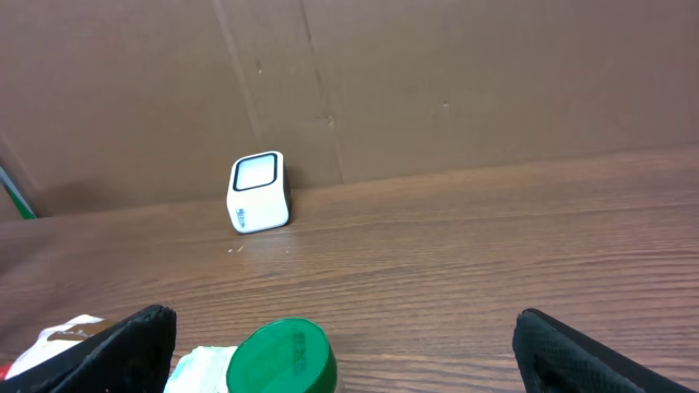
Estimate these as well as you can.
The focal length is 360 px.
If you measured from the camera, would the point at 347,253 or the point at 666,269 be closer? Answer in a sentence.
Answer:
It's the point at 666,269.
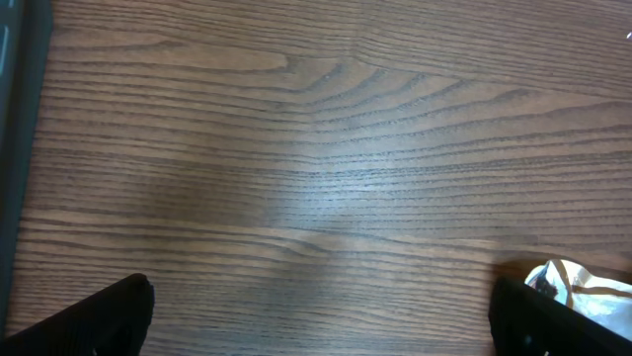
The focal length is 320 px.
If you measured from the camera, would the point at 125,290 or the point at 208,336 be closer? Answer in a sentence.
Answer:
It's the point at 125,290.
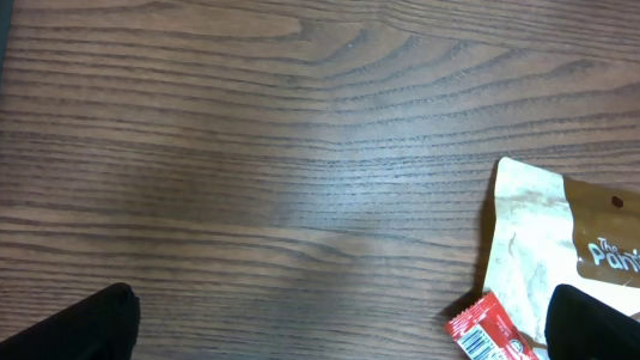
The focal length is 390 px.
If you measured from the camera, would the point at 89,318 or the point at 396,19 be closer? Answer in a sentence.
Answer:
It's the point at 89,318.
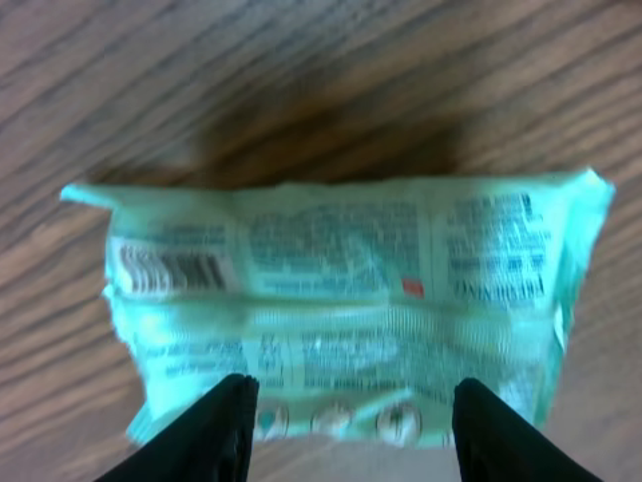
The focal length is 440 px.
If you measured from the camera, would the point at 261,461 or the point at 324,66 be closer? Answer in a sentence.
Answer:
It's the point at 324,66.
